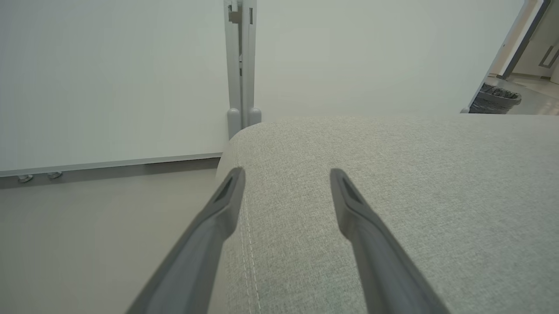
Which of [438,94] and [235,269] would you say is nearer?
[235,269]

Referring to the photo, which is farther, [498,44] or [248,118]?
[498,44]

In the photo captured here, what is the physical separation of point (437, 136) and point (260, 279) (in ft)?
1.051

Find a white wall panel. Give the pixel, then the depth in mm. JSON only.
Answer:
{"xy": [108, 79], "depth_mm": 533}

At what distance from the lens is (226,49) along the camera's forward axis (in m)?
0.569

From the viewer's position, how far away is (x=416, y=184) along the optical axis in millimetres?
221

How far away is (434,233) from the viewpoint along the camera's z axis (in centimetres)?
17.4

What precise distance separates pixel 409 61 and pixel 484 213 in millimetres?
696

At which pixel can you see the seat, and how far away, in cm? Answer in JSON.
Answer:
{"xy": [415, 196], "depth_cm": 20.7}

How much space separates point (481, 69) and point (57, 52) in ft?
4.513

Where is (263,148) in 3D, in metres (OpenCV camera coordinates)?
(-0.020, -0.012, 0.297)

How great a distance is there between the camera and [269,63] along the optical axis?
2.015 ft

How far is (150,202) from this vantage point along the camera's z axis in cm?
63.5

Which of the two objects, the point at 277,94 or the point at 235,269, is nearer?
the point at 235,269

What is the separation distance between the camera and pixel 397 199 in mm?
205

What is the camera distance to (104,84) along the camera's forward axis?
537mm

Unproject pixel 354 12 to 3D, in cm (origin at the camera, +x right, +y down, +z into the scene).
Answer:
(21.4, -40.5, 58.8)

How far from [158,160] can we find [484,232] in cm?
77.3

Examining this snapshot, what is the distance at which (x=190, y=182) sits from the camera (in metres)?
0.710

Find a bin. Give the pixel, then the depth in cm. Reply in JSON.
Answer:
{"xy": [497, 98], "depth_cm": 86.3}
